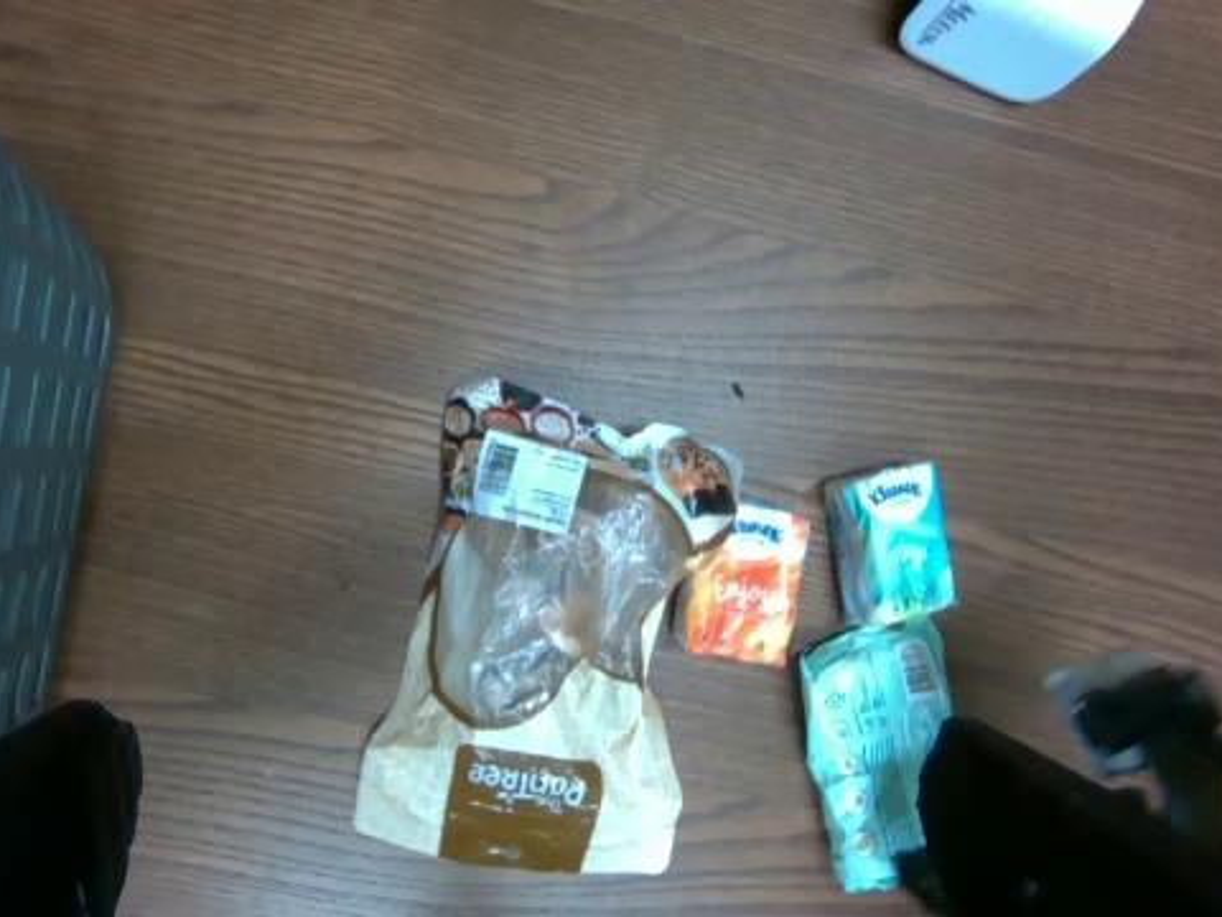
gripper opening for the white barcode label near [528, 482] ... 46 mm
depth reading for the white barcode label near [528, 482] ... 377 mm
